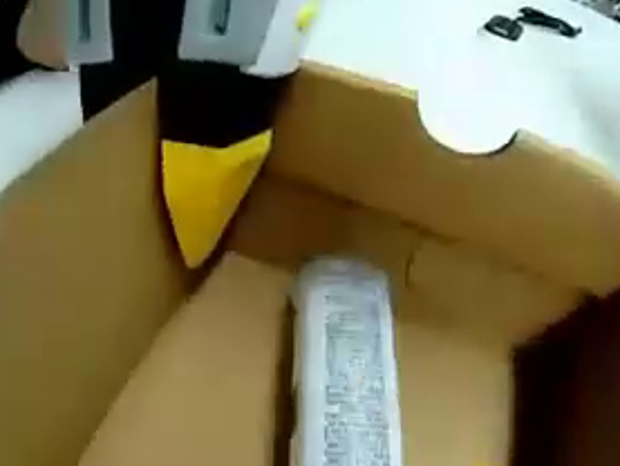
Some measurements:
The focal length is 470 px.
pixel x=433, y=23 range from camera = 505 millimetres
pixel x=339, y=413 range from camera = 123 millimetres
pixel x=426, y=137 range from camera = 131 millimetres
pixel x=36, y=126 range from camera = 261 millimetres
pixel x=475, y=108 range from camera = 342 millimetres
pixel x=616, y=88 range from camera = 510 millimetres
